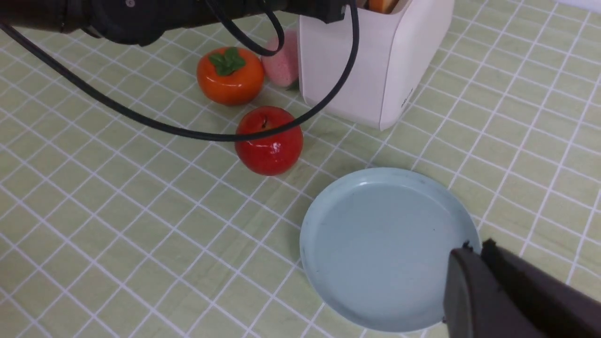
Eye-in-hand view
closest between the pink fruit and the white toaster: the white toaster
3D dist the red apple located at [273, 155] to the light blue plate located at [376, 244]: 0.152 meters
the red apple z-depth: 0.483 meters
